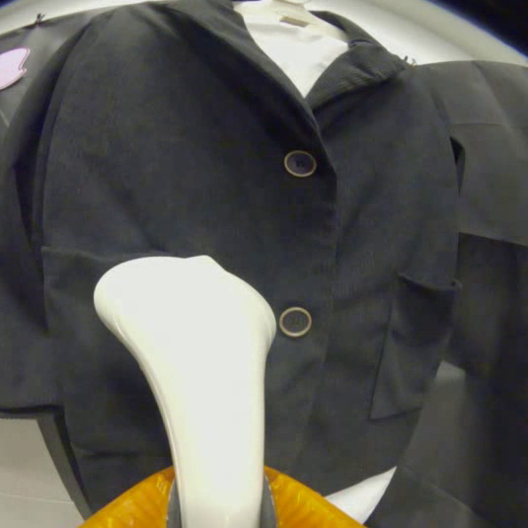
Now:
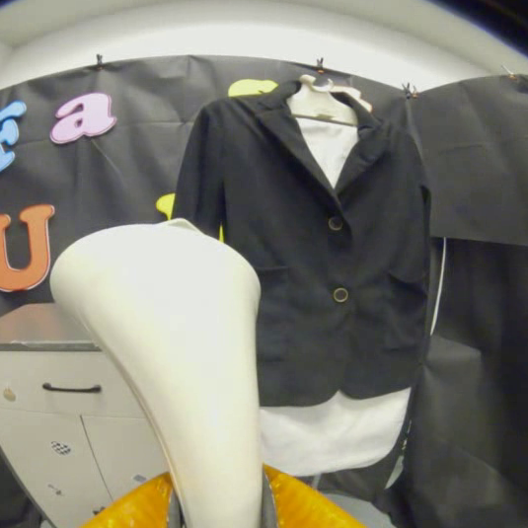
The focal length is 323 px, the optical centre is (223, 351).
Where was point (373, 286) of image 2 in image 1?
[370, 301]
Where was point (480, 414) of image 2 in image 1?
[456, 448]
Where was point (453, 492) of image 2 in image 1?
out of view
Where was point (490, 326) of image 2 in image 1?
[484, 344]
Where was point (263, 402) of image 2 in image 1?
hidden
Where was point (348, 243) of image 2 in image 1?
[328, 208]
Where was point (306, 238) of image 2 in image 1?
[226, 185]
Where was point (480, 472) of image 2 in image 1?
[449, 512]
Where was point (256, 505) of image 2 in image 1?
on the gripper
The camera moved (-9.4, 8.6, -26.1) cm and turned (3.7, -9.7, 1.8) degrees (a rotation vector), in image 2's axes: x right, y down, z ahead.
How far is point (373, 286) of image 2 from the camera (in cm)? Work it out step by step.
Match in image 1: (370, 301)
Lens distortion: too large to triangulate
Depth ~ 46.6 cm
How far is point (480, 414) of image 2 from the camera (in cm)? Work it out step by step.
Match in image 1: (456, 448)
Lens distortion: too large to triangulate
Depth ~ 81.1 cm
